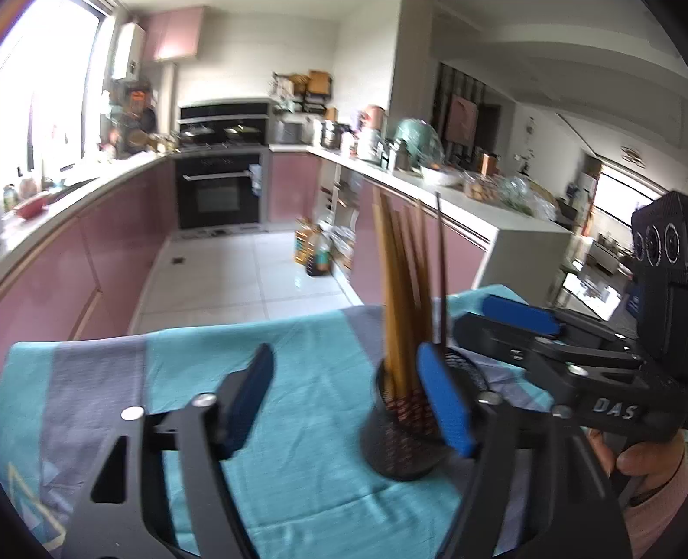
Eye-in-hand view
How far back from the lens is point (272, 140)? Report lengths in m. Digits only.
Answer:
2.14
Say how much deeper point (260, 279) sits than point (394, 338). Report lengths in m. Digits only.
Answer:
1.48
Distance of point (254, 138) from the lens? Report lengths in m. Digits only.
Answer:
1.97
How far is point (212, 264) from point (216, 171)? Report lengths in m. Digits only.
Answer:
0.76
